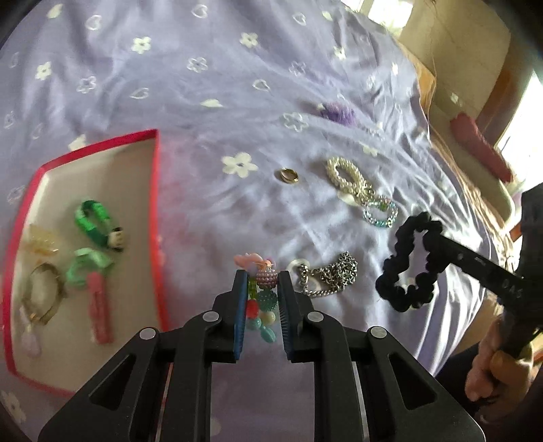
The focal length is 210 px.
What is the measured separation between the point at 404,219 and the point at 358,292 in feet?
0.505

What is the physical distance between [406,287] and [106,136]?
45.2cm

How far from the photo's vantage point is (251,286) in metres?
0.123

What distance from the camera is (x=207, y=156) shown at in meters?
0.244

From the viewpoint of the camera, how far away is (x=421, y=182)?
1.052 feet

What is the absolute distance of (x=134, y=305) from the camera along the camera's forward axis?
0.449 ft

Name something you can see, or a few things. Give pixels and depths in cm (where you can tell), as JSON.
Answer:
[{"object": "silver chain", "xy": [331, 275]}, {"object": "colourful bead bracelet", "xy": [263, 302]}, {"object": "gold ring", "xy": [289, 176]}, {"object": "blue bead bracelet", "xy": [380, 212]}, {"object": "pink clip", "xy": [98, 312], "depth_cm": 11.7}, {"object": "pearl bracelet", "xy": [345, 175]}]

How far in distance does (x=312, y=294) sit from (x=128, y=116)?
0.358m

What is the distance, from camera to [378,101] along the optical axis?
19.13 inches

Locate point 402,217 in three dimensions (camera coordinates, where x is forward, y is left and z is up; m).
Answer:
(0.254, -0.204, 0.010)

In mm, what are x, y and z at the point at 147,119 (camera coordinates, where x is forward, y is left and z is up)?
(258, 176, 161)

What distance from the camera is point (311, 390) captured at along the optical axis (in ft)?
0.369

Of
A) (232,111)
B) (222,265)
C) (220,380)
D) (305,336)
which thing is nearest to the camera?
(305,336)

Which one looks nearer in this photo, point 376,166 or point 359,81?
point 376,166

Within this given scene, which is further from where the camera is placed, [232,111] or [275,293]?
[232,111]

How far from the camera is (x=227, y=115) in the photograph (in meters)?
0.291

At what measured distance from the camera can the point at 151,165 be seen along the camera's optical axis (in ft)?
0.715

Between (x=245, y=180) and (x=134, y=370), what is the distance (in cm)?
21.2
